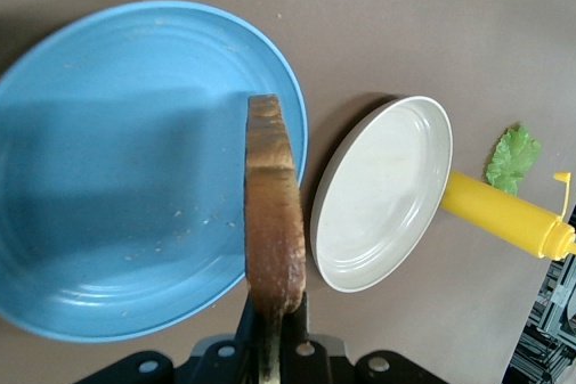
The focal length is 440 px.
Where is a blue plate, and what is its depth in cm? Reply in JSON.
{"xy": [96, 195], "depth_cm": 24.3}
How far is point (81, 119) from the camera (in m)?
0.223
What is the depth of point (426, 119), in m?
0.440
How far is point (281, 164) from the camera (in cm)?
16.5
